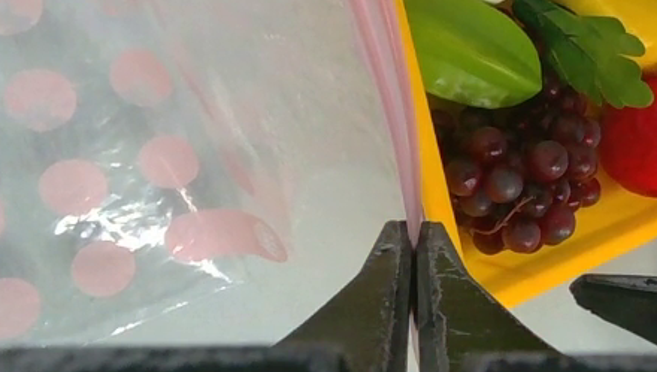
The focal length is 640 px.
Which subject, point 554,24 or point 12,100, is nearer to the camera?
point 12,100

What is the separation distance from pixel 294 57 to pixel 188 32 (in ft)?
0.181

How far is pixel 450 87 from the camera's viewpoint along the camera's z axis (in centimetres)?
33.8

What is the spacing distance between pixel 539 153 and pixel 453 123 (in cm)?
5.6

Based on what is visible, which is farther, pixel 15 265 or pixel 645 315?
pixel 15 265

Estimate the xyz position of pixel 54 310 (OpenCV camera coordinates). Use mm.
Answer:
(-121, 55, 310)

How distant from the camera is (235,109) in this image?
338 millimetres

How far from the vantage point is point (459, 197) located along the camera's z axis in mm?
334

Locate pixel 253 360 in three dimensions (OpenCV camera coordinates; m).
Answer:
(-0.004, 0.009, 0.036)

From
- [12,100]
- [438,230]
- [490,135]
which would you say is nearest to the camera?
[438,230]

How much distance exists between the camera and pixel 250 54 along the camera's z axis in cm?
34.1

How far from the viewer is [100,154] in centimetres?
31.6

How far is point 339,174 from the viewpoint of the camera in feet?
1.176

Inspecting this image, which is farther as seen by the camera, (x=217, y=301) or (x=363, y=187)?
(x=363, y=187)

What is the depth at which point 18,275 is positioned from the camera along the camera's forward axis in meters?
0.304

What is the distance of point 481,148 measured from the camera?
32.5 cm

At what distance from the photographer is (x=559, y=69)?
366 millimetres

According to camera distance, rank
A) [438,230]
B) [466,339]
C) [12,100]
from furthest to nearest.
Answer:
1. [12,100]
2. [438,230]
3. [466,339]

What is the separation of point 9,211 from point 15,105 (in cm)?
4.7

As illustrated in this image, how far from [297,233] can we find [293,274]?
0.85 inches

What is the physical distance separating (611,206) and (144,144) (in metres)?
0.279

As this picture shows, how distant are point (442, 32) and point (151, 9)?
0.468ft

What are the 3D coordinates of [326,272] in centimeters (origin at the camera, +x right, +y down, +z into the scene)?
(0.0, 4.7, 35.8)
